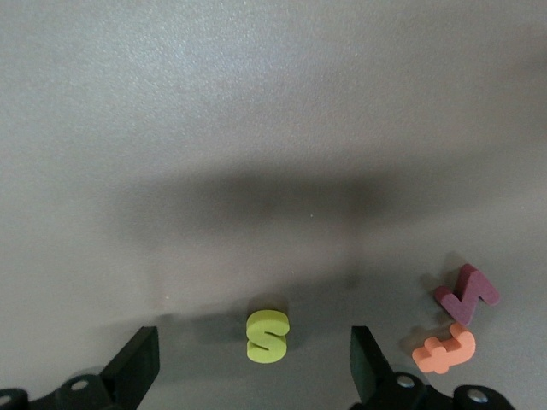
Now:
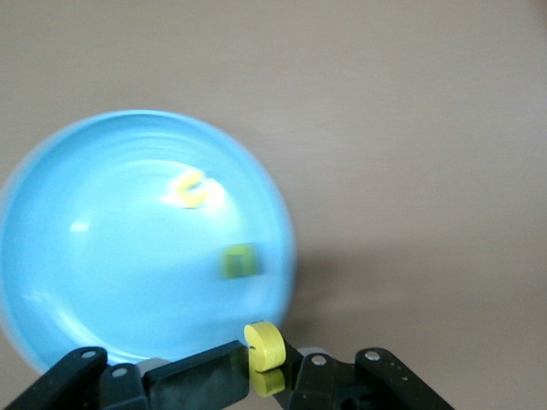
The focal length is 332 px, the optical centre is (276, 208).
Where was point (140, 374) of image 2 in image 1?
on the gripper
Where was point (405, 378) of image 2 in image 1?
on the gripper
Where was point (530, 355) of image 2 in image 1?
[137, 109]
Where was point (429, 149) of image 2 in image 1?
out of view
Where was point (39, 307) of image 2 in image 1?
out of view
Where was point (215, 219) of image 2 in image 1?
out of view
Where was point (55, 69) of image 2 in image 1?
out of view
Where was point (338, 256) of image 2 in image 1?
out of view
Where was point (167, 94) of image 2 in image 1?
out of view
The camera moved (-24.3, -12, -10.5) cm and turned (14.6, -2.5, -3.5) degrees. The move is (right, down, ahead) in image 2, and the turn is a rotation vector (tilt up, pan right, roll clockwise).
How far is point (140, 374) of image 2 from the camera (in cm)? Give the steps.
Same point in image 1: it moves with the camera, so can't triangulate
Estimated depth ~ 10.6 cm
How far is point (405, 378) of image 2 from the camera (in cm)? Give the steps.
Same point in image 1: it moves with the camera, so can't triangulate
Estimated depth ~ 9.6 cm
